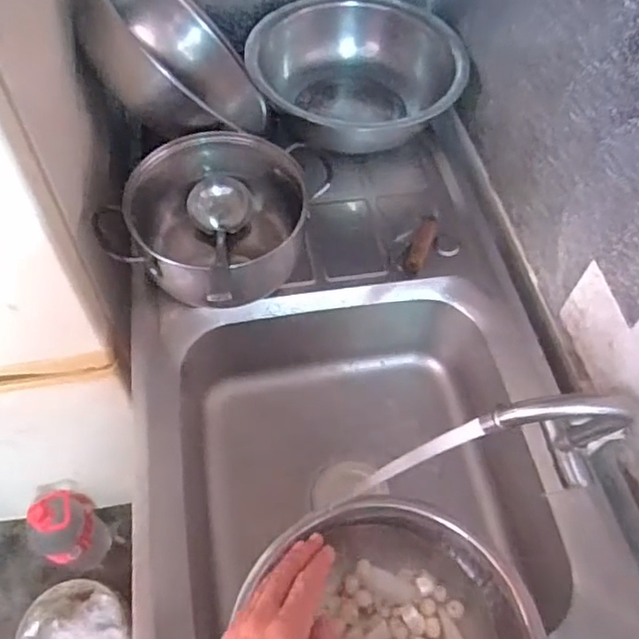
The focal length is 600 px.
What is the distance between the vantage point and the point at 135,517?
24.77 inches

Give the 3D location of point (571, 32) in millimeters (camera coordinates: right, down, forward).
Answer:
(285, -325, 682)

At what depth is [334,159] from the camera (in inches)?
37.71

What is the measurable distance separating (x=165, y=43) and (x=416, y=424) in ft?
2.298

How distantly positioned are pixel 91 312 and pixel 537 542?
0.591 meters

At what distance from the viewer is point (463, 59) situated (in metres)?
0.934

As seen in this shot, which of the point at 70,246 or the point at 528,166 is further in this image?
the point at 528,166

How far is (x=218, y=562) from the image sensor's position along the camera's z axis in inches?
29.47

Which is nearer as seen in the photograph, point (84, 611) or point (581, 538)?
point (581, 538)

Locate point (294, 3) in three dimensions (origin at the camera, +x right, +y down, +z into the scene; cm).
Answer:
(-4.3, -53.5, 100.6)

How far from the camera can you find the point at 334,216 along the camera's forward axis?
2.918 ft

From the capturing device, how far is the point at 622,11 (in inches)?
23.14

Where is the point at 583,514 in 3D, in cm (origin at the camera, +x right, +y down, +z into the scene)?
(28.2, 20.8, 65.6)

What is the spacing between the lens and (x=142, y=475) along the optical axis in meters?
0.650

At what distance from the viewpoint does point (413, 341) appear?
0.908 meters

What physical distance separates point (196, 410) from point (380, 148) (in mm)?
492

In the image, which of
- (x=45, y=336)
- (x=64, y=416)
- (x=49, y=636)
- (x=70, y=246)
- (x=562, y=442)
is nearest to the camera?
(x=562, y=442)

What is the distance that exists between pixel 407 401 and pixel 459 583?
380mm

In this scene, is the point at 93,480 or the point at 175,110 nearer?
the point at 175,110

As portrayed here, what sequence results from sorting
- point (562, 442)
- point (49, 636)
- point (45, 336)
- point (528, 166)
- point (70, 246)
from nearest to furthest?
point (562, 442), point (70, 246), point (45, 336), point (528, 166), point (49, 636)

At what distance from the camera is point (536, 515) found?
27.88 inches

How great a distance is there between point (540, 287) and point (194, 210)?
0.489 m

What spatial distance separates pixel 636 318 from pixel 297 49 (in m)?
0.690
